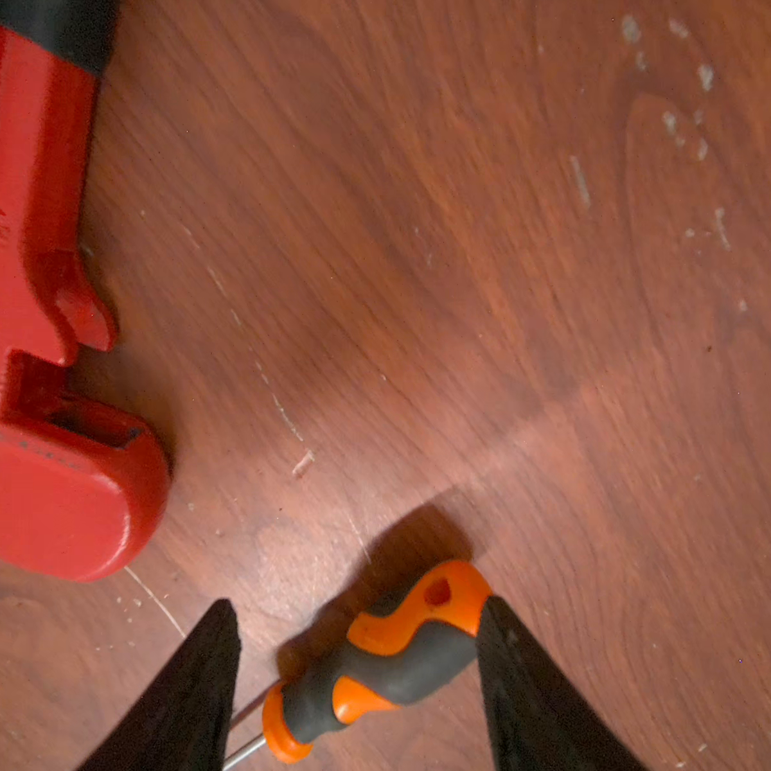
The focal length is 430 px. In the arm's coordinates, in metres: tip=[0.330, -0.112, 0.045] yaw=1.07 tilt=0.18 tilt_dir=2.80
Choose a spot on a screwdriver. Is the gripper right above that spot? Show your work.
Screwdriver: at (410, 644)
Spot straight below the gripper: (358, 527)
Offset right in the image ≈ 0.013 m
Offset up in the image ≈ -0.012 m
Image right, in the arm's axes = (cos(yaw), sin(yaw)) = (cos(1.07), sin(1.07)) = (0.480, 0.877)
Image up, in the arm's axes = (-sin(yaw), cos(yaw)) = (-0.877, 0.480)
Move = offset right × image right + offset up × image up = 0.013 × (0.480, 0.877) + (-0.012) × (-0.877, 0.480) = (0.017, 0.006) m
New position = tip + move = (0.330, -0.112) + (0.017, 0.006) = (0.347, -0.106) m
Length of the move = √(0.017² + 0.006²) = 0.018 m
Lined up (within 0.02 m)? 0.018 < 0.02, so yes
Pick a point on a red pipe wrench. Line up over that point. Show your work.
Red pipe wrench: at (33, 483)
Spot straight below the gripper: (358, 527)
Offset right in the image ≈ -0.076 m
Offset up in the image ≈ 0.024 m
Image right, in the arm's axes = (cos(yaw), sin(yaw)) = (cos(1.07), sin(1.07)) = (0.480, 0.877)
Image up, in the arm's axes = (-sin(yaw), cos(yaw)) = (-0.877, 0.480)
Move = offset right × image right + offset up × image up = -0.076 × (0.480, 0.877) + 0.024 × (-0.877, 0.480) = (-0.058, -0.055) m
New position = tip + move = (0.330, -0.112) + (-0.058, -0.055) = (0.272, -0.167) m
Length of the move = √((-0.058)² + (-0.055)²) = 0.080 m
Lined up already (within 0.02 m)? 0.080 ≥ 0.02, so no
